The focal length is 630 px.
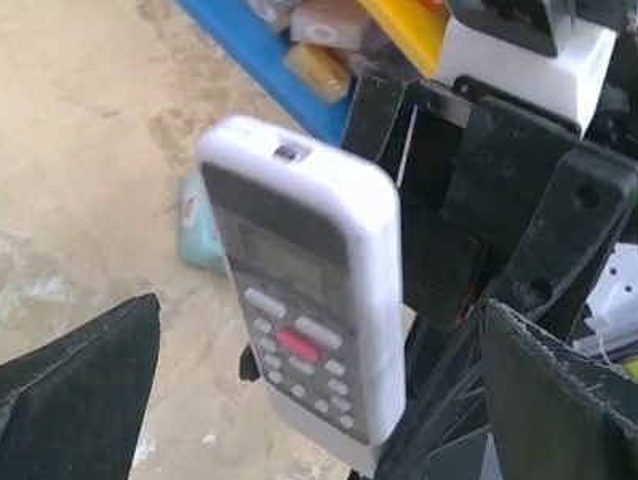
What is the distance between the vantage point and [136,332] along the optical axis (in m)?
0.135

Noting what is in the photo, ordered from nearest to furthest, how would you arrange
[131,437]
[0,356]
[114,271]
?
[131,437]
[0,356]
[114,271]

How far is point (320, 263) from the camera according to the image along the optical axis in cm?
14.5

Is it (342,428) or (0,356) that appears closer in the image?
(342,428)

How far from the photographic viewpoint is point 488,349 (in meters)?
0.137

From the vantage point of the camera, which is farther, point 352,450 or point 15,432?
point 352,450

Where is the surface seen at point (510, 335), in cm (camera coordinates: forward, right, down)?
(12.1, 3.8, 1.9)

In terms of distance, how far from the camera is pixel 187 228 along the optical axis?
1.437 ft

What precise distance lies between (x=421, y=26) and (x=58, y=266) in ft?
1.253

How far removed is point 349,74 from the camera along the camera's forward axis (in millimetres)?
652

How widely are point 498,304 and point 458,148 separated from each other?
113 millimetres

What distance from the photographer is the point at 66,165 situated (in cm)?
40.1

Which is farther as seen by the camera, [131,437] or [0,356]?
[0,356]

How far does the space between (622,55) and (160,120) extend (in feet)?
1.117

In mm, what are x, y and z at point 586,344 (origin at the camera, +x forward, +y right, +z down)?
(842, 367, 143)

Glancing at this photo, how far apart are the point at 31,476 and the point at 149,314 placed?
54mm

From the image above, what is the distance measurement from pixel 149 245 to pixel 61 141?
0.087m

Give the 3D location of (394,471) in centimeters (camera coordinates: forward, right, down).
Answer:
(19.5, 2.4, 7.1)

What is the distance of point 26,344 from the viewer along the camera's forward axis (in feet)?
1.109

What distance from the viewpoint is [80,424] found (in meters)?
0.107

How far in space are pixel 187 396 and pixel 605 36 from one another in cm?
31.4

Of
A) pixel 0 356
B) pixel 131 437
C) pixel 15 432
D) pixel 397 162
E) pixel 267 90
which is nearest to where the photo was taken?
pixel 15 432

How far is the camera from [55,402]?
97mm
